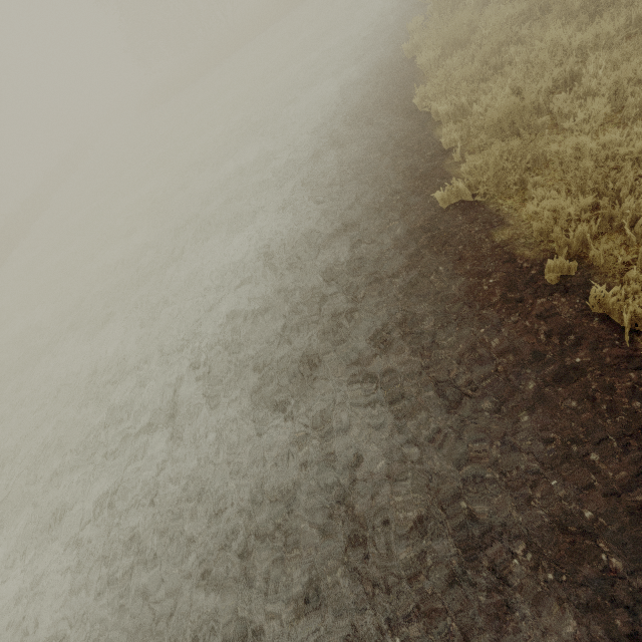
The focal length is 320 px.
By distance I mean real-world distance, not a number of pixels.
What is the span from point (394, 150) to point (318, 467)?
19.6 feet

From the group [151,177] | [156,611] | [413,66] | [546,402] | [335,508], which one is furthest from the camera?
[151,177]

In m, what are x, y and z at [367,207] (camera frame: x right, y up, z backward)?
(0.85, 2.08, -5.88)

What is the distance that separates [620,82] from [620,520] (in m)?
5.05

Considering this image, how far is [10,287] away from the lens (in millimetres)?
18891

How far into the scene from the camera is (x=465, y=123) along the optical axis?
5.54 metres

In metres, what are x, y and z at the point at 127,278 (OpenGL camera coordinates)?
(-6.13, 1.35, -10.20)

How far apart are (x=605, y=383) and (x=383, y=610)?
8.89 ft

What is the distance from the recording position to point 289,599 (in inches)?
122

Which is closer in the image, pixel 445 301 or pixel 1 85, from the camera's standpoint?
pixel 445 301

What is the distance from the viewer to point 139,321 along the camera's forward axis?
8.05 metres

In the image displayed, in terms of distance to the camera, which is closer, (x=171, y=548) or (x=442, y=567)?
(x=442, y=567)

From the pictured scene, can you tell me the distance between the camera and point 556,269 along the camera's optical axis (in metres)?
3.42

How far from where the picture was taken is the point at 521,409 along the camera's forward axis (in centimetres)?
299

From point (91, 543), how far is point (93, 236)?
15596mm

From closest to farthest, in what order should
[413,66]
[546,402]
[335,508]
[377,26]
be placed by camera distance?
1. [546,402]
2. [335,508]
3. [413,66]
4. [377,26]

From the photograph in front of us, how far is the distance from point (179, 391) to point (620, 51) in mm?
8557

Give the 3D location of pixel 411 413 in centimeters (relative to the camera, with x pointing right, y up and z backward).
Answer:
(98, -100, -346)

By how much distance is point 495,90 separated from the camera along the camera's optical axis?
5.13 m

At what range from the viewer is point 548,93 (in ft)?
16.2

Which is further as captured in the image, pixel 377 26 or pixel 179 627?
pixel 377 26

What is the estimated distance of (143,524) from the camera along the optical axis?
176 inches

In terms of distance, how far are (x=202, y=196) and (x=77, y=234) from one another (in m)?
12.0
